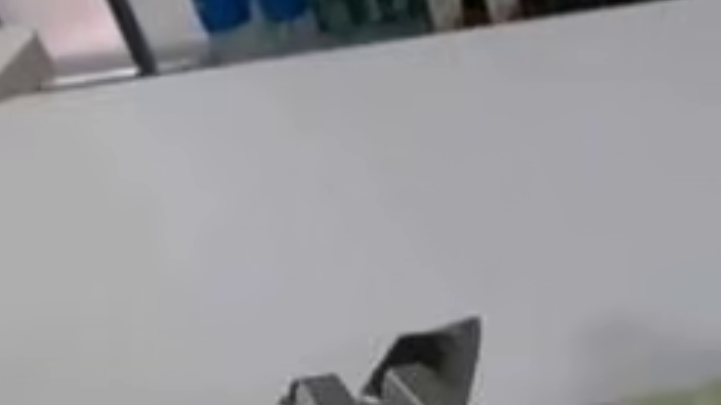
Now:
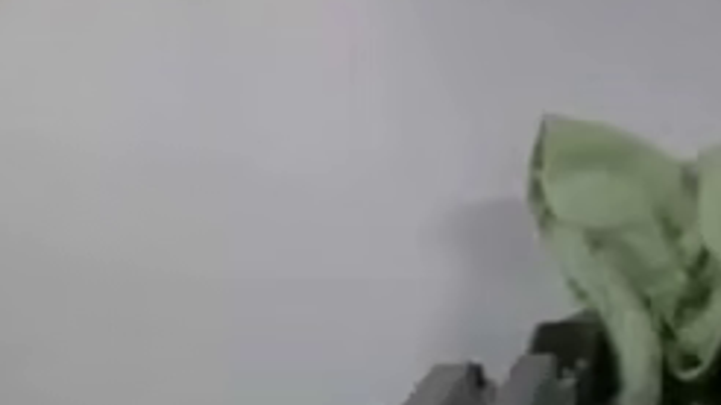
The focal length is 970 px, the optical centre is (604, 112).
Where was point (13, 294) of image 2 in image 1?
out of view
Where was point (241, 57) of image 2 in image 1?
out of view
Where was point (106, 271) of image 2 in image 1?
out of view
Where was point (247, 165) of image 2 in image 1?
out of view
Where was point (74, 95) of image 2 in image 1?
out of view
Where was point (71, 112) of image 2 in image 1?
out of view
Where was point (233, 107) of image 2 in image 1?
out of view
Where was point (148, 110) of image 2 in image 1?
out of view
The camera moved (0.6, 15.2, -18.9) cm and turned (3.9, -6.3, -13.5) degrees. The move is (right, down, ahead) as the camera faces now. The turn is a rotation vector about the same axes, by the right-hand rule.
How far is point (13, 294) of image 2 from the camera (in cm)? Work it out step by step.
Match in image 1: out of view, so can't triangulate
Estimated depth ≈ 24.7 cm
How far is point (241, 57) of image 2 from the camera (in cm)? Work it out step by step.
Match in image 1: out of view, so can't triangulate
Estimated depth ≈ 35.7 cm
